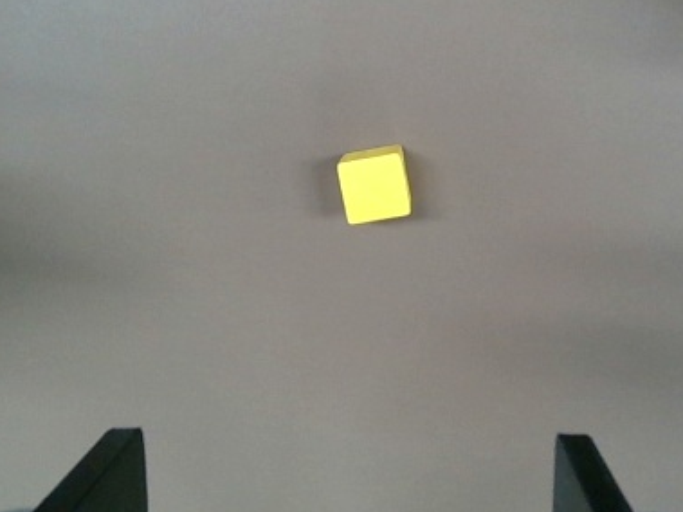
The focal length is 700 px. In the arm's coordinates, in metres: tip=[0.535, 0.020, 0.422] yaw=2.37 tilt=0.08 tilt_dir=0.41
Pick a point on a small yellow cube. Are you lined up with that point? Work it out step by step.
Small yellow cube: pixel (372, 175)
Going straight down, the gripper lands at: (398, 185)
Gap right in the image ≈ -0.020 m
Gap up in the image ≈ 0.007 m
Image right, in the arm's axes = (cos(yaw), sin(yaw)) = (cos(2.37), sin(2.37)) = (-0.717, 0.697)
Image up, in the arm's axes = (-sin(yaw), cos(yaw)) = (-0.697, -0.717)
Move = gap right × image right + gap up × image up = -0.020 × (-0.717, 0.697) + 0.007 × (-0.697, -0.717) = (0.009, -0.019) m
Target = tip + move = (0.535, 0.020) + (0.009, -0.019) = (0.544, 0.001) m
Length of the move = √(0.009² + (-0.019)²) = 0.021 m
Lined up (within 0.02 m)? 0.021 ≥ 0.02, so no
